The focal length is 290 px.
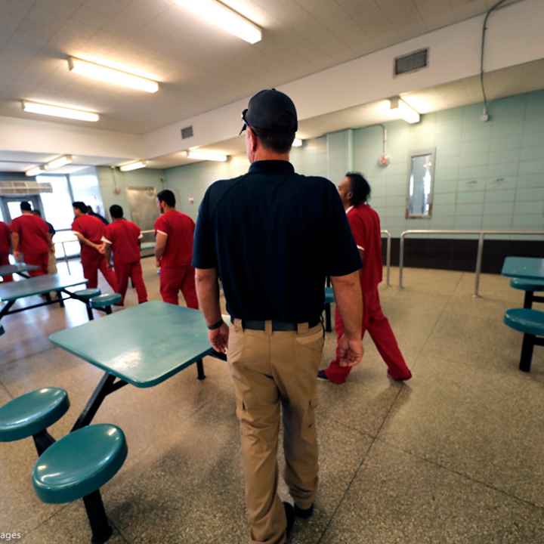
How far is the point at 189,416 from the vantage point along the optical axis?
199 centimetres

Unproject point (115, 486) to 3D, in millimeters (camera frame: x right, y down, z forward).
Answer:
(-817, 1126, 1501)

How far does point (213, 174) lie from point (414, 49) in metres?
6.03

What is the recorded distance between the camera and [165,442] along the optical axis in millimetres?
1780

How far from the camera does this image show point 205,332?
159 cm

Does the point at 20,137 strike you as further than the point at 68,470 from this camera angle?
Yes

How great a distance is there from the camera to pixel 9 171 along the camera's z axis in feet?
28.7

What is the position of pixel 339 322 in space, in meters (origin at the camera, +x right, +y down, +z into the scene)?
(0.43, 0.32, 1.83)

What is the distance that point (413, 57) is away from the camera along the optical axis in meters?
3.71

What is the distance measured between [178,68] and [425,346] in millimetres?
4828

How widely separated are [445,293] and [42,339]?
17.4 feet

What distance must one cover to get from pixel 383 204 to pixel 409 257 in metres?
1.20

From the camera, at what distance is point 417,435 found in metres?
1.71

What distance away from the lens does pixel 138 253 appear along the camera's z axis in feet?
13.2

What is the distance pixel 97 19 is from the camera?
300 cm

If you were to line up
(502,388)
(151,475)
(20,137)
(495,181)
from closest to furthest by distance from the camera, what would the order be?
(151,475) < (502,388) < (495,181) < (20,137)

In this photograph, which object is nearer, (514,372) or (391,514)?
(391,514)

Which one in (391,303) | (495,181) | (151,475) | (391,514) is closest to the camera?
(391,514)

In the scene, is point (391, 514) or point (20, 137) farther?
point (20, 137)

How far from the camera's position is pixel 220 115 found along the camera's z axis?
19.3 feet

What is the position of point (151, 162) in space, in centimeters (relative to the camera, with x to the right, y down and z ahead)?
(-332, -303, 789)

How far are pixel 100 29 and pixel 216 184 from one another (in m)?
3.62

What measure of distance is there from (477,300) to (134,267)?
15.3 ft
